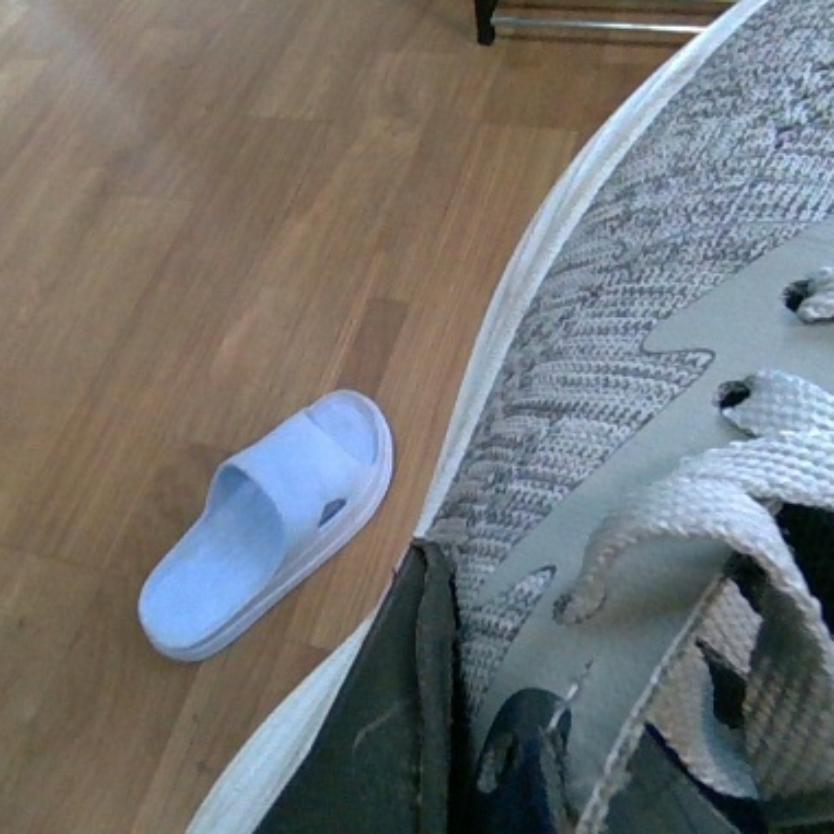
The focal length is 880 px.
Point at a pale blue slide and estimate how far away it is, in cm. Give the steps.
Position in the image: (265, 524)
Edges: (142, 627), (384, 417)
Apparent span = sqrt((384 - 142)^2 + (627 - 417)^2) = 320 px
Physical span ≈ 22.6 cm
Depth = focal length * physical span / apparent span = 880 * 22.6 / 320 = 62.1 cm
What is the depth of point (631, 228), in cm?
11.3
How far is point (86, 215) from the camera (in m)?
0.895
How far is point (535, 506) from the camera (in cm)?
8.6
